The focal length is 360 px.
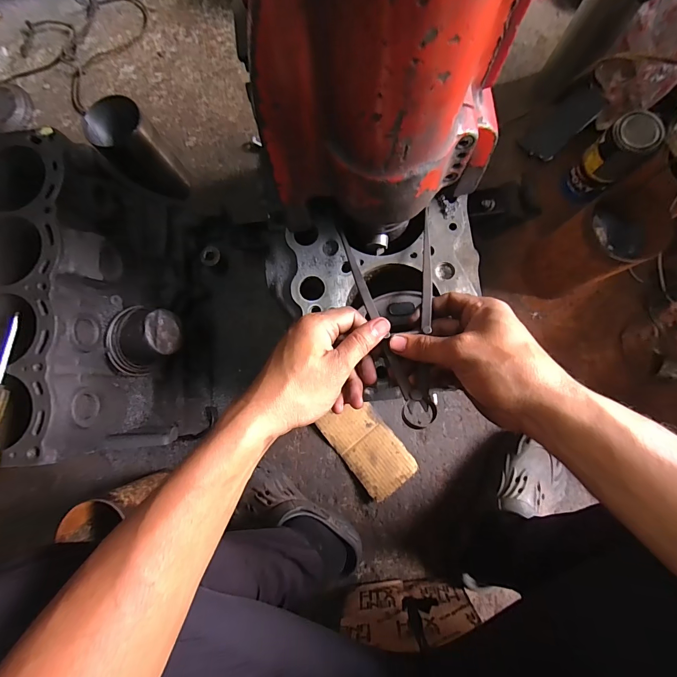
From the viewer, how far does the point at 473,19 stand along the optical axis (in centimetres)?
13.9

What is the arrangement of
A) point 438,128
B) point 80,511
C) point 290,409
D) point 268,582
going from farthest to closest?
point 80,511, point 268,582, point 290,409, point 438,128

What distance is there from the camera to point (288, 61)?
17.6 centimetres

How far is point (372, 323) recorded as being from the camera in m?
0.290

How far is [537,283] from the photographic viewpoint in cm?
61.1

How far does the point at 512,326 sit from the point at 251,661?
354 millimetres

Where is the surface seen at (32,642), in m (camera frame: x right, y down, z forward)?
(-0.166, 0.165, 0.194)

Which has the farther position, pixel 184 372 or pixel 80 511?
pixel 184 372

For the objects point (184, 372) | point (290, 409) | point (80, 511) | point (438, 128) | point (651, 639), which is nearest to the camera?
point (438, 128)

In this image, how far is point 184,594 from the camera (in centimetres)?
23.3

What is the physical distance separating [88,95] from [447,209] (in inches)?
32.54

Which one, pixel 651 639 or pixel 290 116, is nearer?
pixel 290 116

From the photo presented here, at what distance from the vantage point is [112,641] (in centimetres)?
19.8

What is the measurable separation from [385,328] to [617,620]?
374mm

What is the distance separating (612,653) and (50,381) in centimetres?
64.5

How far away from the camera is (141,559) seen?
21.4cm

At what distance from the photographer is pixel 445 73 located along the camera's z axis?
160 mm

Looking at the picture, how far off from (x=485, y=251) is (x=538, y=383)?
525 millimetres

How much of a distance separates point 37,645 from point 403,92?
33.9 cm

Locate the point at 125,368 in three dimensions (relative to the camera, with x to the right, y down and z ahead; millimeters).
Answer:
(-302, 42, 504)

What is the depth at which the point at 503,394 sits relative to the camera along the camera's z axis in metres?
0.248

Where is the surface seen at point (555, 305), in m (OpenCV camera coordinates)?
(0.392, -0.059, 0.643)

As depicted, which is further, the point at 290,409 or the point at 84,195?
the point at 84,195
